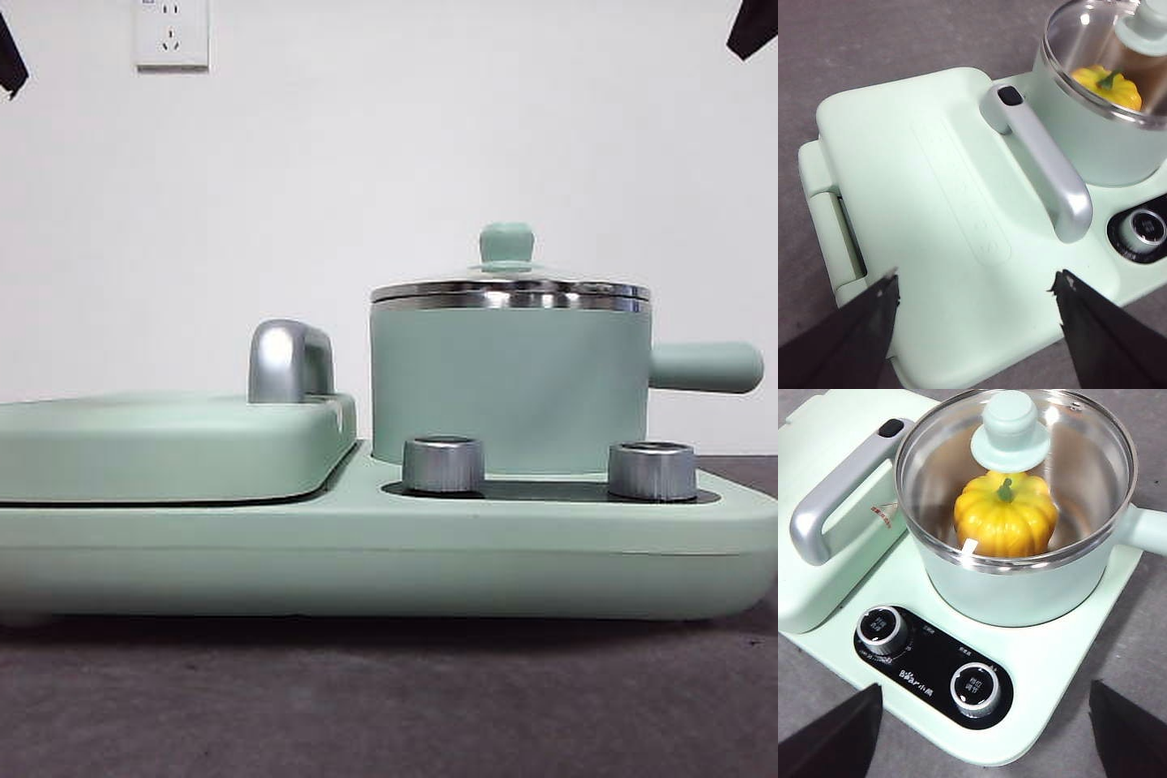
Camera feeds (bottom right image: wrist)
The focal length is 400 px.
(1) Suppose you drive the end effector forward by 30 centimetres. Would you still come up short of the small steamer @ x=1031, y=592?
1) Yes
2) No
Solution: 2
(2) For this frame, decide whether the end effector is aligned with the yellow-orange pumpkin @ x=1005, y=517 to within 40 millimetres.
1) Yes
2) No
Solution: 1
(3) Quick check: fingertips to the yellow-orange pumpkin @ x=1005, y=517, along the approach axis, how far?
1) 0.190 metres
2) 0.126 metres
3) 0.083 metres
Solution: 1
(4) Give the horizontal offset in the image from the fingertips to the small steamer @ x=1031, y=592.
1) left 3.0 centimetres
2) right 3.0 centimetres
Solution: 2
